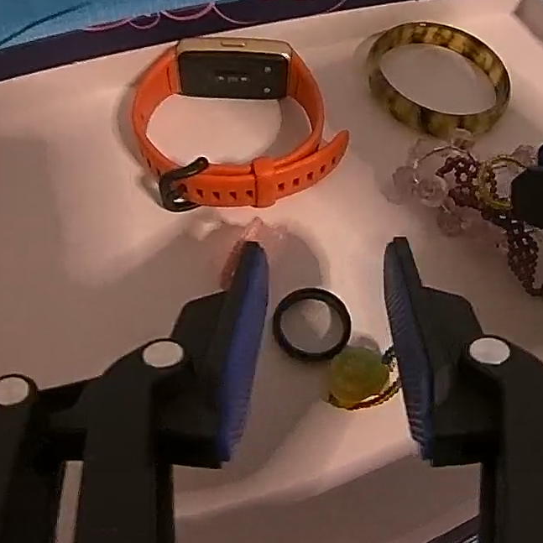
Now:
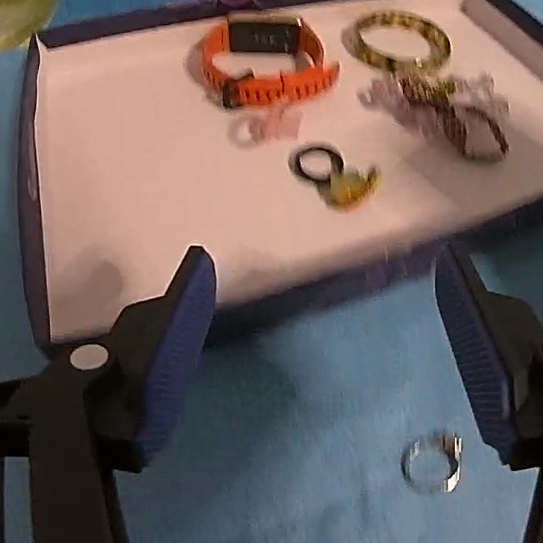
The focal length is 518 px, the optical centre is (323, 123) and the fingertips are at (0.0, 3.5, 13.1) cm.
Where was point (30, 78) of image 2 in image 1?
out of view
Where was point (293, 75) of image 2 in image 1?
[272, 162]
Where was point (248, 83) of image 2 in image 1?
[200, 177]
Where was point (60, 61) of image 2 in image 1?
out of view
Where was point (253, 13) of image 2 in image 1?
[217, 38]
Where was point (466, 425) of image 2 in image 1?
out of view
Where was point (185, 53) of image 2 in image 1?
[116, 98]
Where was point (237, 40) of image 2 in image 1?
[192, 82]
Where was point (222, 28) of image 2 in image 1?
[170, 64]
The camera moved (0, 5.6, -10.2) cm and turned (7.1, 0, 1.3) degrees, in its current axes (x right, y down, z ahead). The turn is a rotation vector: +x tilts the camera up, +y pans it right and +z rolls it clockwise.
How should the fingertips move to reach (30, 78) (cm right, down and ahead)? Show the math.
Same point in image 1: out of view, so can't triangulate
Depth by eye ≈ 22.6 cm
Right of the camera ≈ -14.5 cm
Down from the camera ≈ -2.2 cm
From the fingertips = (right, down, depth) - fingertips = (-14.5, -2.2, 22.6) - (0.0, 3.5, 13.1) = (-14.5, -5.7, 9.5) cm
Between the fingers? no
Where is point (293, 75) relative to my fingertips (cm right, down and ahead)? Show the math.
Same point in image 1: (272, 162)
Lens distortion: small
Without the rotation = (272, 162) rotated by (-7.1, 0, -1.3) degrees = (273, 229)
Parallax in y = 229 - 75 = 154 px
Pixels from centre = 229 - 123 = 106 px
Depth = (focal length · move down - pixels from centre · move ahead) / parallax = (518 · 5.6 - 106 · (-10.2)) / 154 = (2900.8 - (-1081.2)) / 154 = 3982 / 154 = 25.9 cm
Right of the camera = (x - centre x) · depth / focal length = (293 - 323) · 25.9 / 518 = -1.5 cm
Down from the camera = (y - centre y) · depth / focal length = (75 - 123) · 25.9 / 518 = -2.4 cm
From the fingertips = (right, down, depth) - fingertips = (-1.5, -2.4, 25.9) - (0.0, 3.5, 13.1) = (-1.5, -5.9, 12.8) cm
Between the fingers? no
